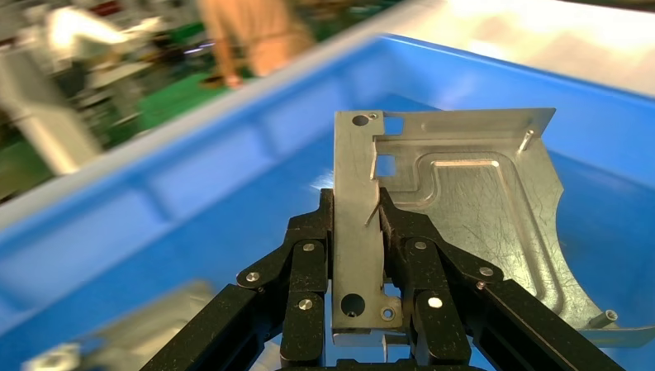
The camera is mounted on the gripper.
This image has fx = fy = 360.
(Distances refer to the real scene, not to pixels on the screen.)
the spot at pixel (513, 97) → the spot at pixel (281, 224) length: 9.9 inches.
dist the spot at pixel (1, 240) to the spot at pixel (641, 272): 17.7 inches.
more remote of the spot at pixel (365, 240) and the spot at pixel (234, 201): The spot at pixel (234, 201).
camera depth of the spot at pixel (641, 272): 9.3 inches.
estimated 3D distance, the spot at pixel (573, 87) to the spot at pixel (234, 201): 12.5 inches.
